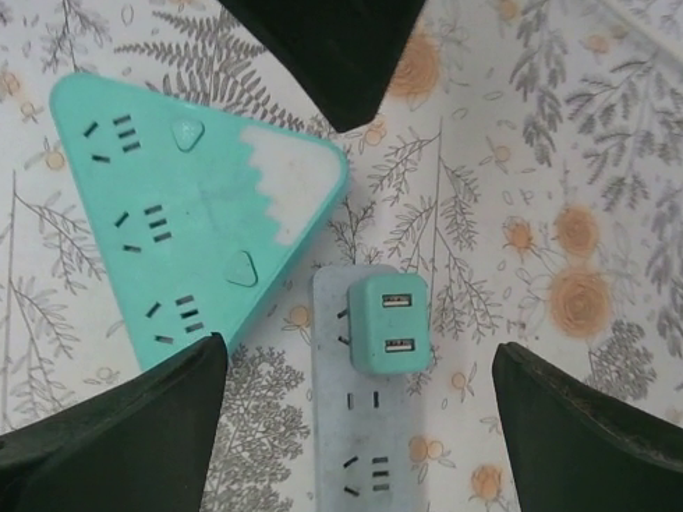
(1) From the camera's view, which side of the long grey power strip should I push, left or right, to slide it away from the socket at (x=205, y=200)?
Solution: left
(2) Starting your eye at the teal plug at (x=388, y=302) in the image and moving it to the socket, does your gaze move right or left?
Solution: left
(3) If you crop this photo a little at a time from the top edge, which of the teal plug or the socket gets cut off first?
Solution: the socket
